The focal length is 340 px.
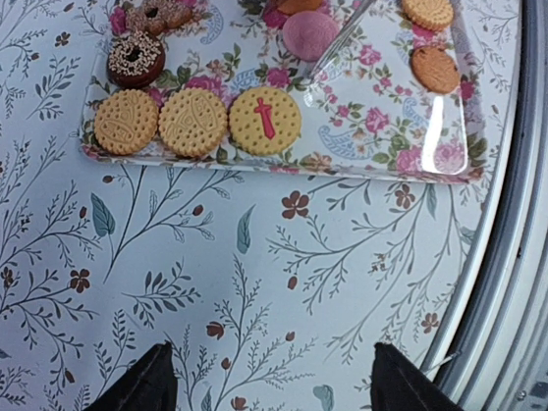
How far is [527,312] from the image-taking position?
21.5cm

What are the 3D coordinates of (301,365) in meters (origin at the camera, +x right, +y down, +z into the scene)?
(0.019, 0.108, 0.208)

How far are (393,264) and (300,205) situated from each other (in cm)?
7.6

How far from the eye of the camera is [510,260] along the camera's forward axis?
0.219 metres

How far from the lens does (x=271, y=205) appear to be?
0.720 feet

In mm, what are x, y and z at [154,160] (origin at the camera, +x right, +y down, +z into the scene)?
(-78, -29, 208)

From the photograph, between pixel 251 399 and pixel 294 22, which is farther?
pixel 294 22

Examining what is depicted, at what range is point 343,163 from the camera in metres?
0.222

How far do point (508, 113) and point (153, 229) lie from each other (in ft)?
0.989

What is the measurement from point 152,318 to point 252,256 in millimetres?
82

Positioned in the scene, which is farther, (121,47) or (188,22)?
(188,22)

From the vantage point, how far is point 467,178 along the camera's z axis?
21.2 centimetres

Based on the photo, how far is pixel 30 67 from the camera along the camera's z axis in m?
0.228

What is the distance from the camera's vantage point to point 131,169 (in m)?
0.220

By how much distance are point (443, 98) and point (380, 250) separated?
128 millimetres

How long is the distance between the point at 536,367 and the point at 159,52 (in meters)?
0.400

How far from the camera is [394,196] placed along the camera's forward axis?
222 mm

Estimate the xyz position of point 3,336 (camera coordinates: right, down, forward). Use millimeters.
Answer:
(-225, 113, 202)

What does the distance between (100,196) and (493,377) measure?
336 millimetres

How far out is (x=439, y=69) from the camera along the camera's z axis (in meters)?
0.225
